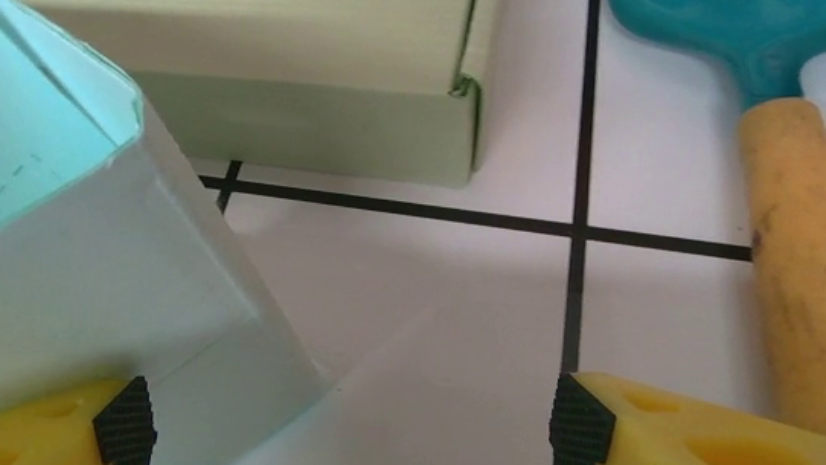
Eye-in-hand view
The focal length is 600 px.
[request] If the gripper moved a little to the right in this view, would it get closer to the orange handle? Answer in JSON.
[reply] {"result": "yes"}
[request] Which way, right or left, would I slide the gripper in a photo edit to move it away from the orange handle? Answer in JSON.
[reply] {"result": "left"}
